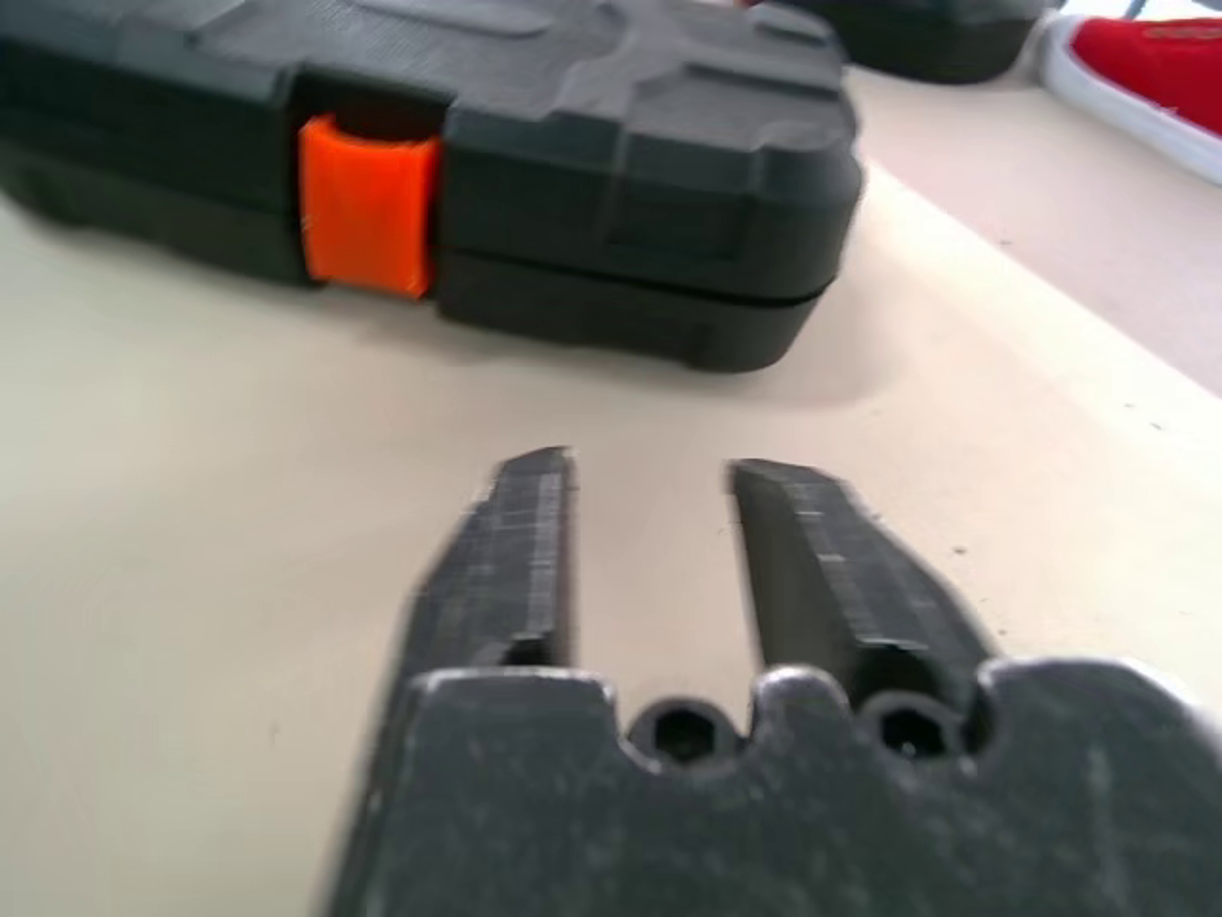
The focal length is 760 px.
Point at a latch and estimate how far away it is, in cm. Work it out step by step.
Position in the image: (361, 203)
Endpoints: (357, 285), (369, 140)
Size in pixels = √((369 - 357)² + (285 - 140)²) = 145 px
Physical size ≈ 3.5 cm
Depth = focal length × physical size / size in pixels = 760 × 3.5 / 145 = 18.3 cm
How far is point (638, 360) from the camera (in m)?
0.207
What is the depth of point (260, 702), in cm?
13.3
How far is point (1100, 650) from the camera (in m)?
0.170
